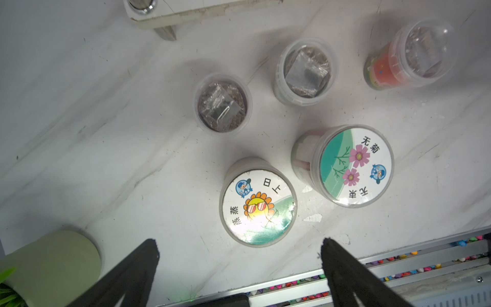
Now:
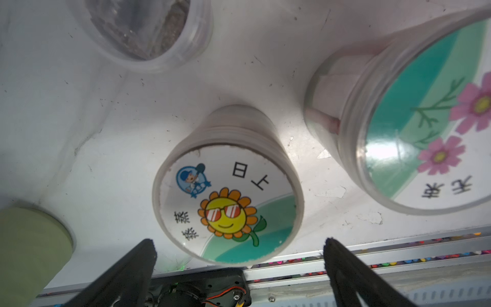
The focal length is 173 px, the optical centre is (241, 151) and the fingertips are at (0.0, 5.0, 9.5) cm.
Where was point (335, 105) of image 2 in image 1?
[306, 156]
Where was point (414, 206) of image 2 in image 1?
[347, 203]
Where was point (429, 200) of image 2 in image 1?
[352, 199]
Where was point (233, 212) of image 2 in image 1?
[262, 206]
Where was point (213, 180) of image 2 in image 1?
[254, 187]
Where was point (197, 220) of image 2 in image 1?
[242, 212]
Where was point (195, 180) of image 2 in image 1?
[245, 187]
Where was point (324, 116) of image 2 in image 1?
[303, 162]
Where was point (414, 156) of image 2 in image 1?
[340, 177]
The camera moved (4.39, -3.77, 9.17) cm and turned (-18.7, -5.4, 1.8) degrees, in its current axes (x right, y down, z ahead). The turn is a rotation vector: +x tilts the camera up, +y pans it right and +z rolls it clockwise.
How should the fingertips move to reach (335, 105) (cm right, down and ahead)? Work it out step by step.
Match in image 1: (306, 156)
Lens distortion: small, but non-square pixels can throw off triangulation
Depth ≈ 9.5 cm
Right of the camera ≈ 5.2 cm
Down from the camera ≈ -2.3 cm
From the fingertips = (right, down, depth) - fingertips = (5.2, -2.3, 9.5) - (0.0, 5.0, 9.5) = (5.2, -7.3, 0.0) cm
Between the fingers? no
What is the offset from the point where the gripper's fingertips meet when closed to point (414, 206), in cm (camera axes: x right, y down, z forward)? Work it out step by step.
Match in image 1: (347, 203)
Lens distortion: small
Without the rotation = (347, 203) rotated by (18.7, 5.4, -1.8) degrees = (367, 143)
Disparity in y = 143 - 206 = -63 px
Pixels from centre = 143 - 151 = -8 px
Depth = (focal length × move down - pixels from centre × move ahead) / disparity = (173 × (-3.77) - (-8) × 9.17) / (-63) = (-652.21 - (-73.36)) / (-63) = -578.85 / (-63) = 9.2 cm
Right of the camera ≈ 9.3 cm
Down from the camera ≈ 2.8 cm
From the fingertips = (right, down, depth) - fingertips = (9.3, 2.8, 9.2) - (0.0, 5.0, 9.5) = (9.3, -2.2, -0.3) cm
Between the fingers? no
